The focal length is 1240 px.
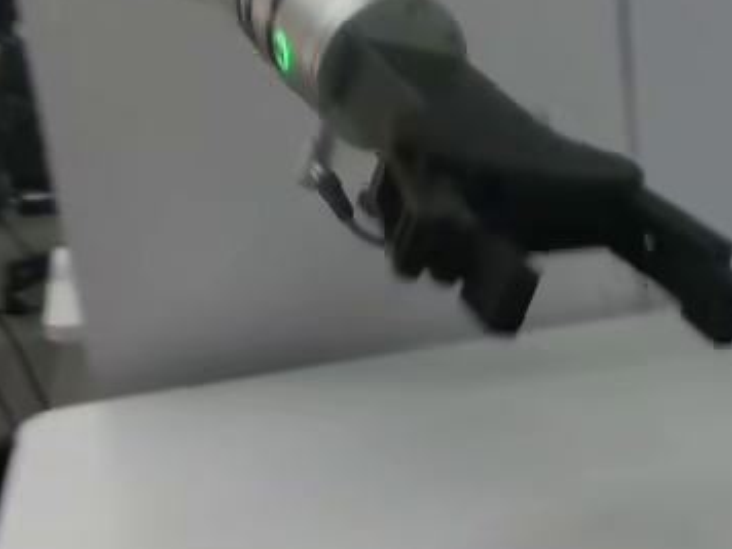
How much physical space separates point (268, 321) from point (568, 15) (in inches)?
11.63

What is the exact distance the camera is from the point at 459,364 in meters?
0.821

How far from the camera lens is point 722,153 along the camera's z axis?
885 mm

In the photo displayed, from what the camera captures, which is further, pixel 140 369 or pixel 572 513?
pixel 140 369

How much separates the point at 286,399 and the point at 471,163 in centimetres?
42.6

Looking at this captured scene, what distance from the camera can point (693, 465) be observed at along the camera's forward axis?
62.0cm

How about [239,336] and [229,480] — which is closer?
[229,480]

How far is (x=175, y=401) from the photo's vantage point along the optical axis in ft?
2.668

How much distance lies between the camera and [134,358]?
868 mm

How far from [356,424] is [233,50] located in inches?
10.33

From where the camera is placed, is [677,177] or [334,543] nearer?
[334,543]

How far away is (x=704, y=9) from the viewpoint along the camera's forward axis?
85.6cm

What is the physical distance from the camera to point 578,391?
742mm

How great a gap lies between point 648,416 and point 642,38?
296 millimetres

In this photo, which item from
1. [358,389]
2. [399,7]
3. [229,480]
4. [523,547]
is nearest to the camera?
[399,7]

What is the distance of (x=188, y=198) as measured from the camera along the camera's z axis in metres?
0.843

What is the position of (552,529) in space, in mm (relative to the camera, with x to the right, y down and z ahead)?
(86, 118, 573)

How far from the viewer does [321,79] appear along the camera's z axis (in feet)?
1.499

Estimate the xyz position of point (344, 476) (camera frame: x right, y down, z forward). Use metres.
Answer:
(-0.011, 0.107, 0.665)

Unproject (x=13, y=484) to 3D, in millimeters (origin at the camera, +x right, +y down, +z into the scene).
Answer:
(-192, 115, 707)

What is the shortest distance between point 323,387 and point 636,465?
0.244 metres

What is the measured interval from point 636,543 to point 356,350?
14.27 inches

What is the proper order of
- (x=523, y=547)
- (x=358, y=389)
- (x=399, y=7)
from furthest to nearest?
(x=358, y=389)
(x=523, y=547)
(x=399, y=7)
